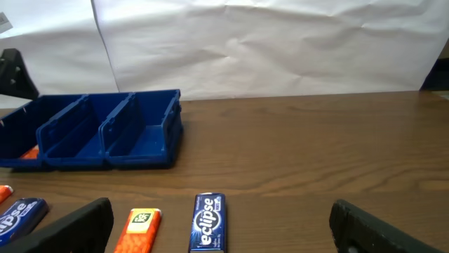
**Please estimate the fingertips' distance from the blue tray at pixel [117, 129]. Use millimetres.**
Right now, the blue tray at pixel [117, 129] is 333 millimetres from the gripper tips.

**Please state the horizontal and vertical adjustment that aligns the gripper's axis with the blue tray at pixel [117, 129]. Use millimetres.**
The alignment correction needed for the blue tray at pixel [117, 129] in the gripper's own frame is 181 millimetres left and 108 millimetres down.

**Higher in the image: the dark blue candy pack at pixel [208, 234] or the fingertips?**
In the image, the fingertips appear higher than the dark blue candy pack at pixel [208, 234].

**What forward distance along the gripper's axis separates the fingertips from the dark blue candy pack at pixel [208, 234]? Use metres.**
Ignoring sideways offset, the dark blue candy pack at pixel [208, 234] is ahead of the fingertips along the gripper's pointing direction by 0.088 metres.

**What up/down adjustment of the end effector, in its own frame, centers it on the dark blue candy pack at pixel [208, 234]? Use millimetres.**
The gripper's vertical error to the dark blue candy pack at pixel [208, 234], expressed in its own frame, is 141 millimetres down.

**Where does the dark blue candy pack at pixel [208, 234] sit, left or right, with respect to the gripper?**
In the photo, the dark blue candy pack at pixel [208, 234] is found to the left of the gripper.

